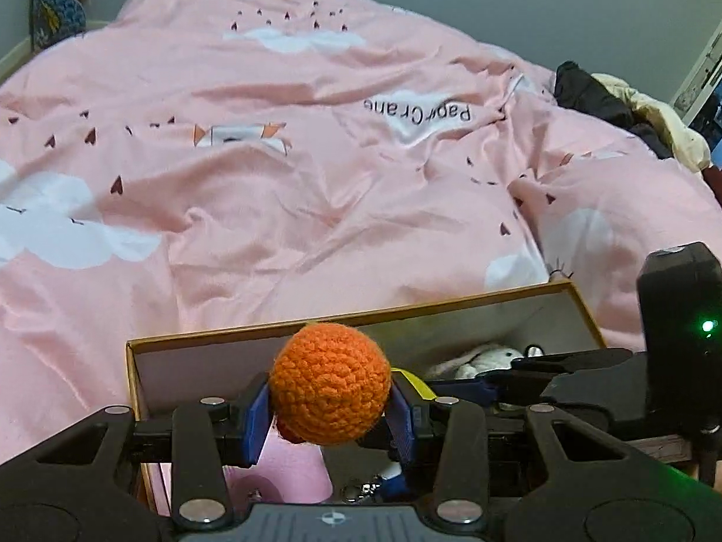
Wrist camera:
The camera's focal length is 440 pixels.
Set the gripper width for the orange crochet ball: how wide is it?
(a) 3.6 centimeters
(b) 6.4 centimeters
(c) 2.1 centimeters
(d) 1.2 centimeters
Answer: a
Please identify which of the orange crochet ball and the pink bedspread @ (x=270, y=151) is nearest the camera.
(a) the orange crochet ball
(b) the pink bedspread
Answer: a
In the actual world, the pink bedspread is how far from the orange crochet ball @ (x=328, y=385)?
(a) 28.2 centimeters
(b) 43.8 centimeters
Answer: a
